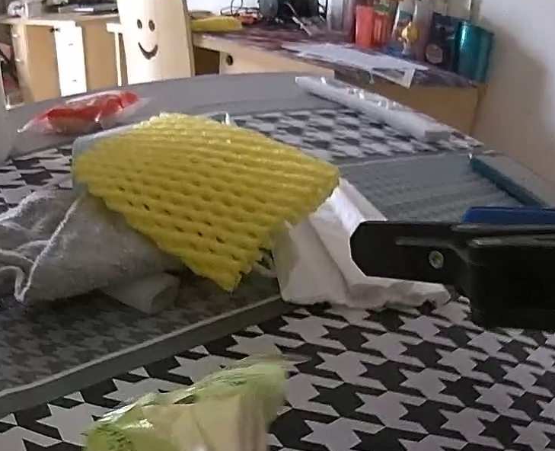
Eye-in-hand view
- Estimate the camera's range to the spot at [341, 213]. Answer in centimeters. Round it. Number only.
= 26
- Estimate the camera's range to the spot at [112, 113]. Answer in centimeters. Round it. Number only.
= 36
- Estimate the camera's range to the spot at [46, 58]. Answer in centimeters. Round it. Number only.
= 223
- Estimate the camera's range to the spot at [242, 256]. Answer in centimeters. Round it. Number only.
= 17
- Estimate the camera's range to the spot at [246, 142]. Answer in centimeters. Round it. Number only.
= 21
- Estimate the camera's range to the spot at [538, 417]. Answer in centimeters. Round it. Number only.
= 17
